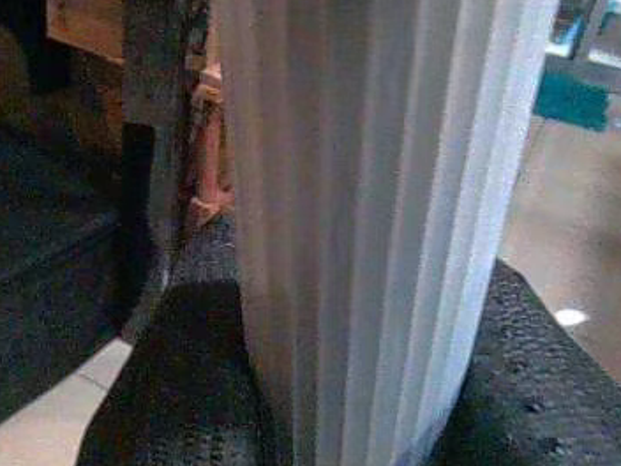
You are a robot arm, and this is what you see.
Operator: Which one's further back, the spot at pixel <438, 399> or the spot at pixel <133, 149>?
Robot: the spot at pixel <133, 149>
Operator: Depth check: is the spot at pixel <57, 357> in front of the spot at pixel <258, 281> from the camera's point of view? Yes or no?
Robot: no
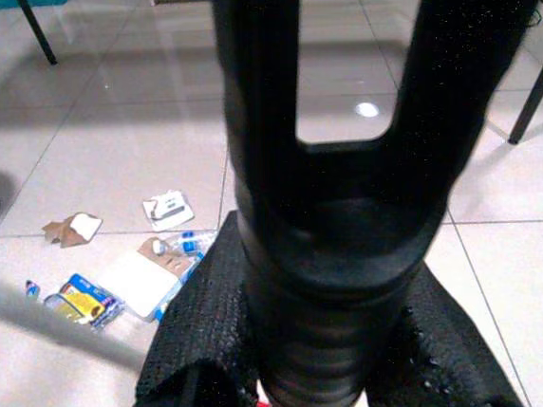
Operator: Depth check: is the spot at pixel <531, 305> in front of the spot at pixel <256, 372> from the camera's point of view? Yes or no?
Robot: no
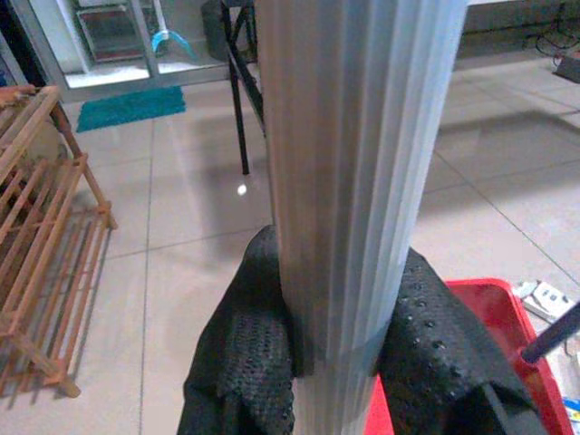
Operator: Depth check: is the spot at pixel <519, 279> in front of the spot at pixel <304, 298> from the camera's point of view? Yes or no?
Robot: no
